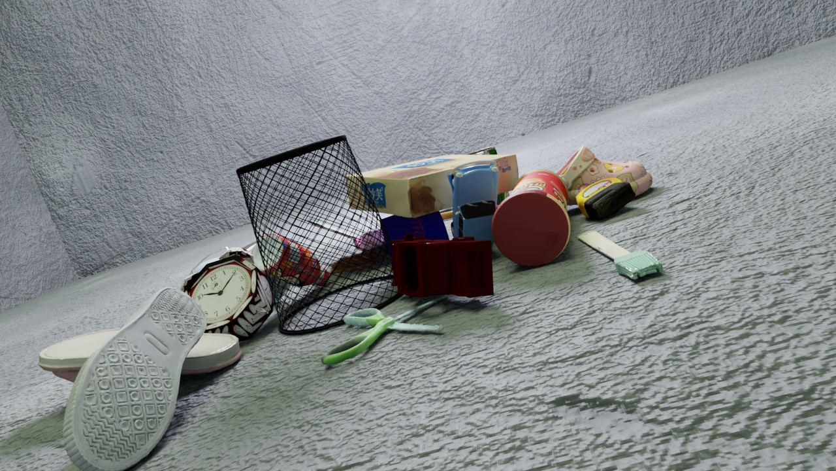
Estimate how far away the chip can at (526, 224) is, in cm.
76.3
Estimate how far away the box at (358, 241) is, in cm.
104.6
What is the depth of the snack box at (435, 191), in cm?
87.4
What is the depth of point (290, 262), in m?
0.872
